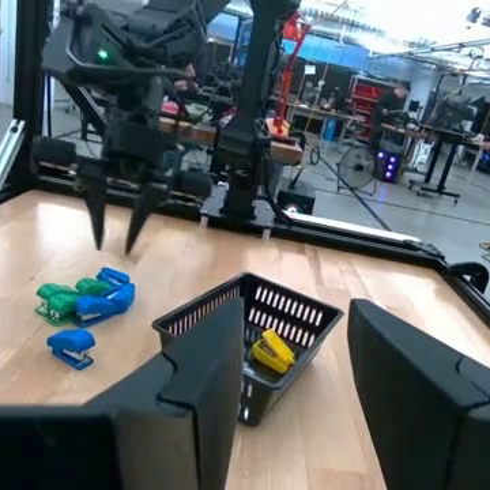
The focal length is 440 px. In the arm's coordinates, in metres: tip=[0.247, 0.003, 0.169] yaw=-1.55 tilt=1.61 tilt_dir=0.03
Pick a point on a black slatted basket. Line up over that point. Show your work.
Black slatted basket: at (281, 311)
Going straight down, the gripper lands: below the image
Gap right in the image ≈ 0.042 m
Gap up in the image ≈ 0.312 m
Image right, in the arm's axes = (cos(yaw), sin(yaw)) = (cos(-1.55), sin(-1.55)) = (0.021, -1.000)
Image up, in the arm's axes = (-sin(yaw), cos(yaw)) = (1.000, 0.021)
Move = gap right × image right + gap up × image up = 0.042 × (0.021, -1.000) + 0.312 × (1.000, 0.021) = (0.313, -0.035) m
Target = tip + move = (0.247, 0.003) + (0.313, -0.035) = (0.560, -0.032) m
Distance to move = √(0.313² + (-0.035)²) = 0.315 m
Lined up to begin with (within 0.02 m)? 0.315 ≥ 0.02, so no
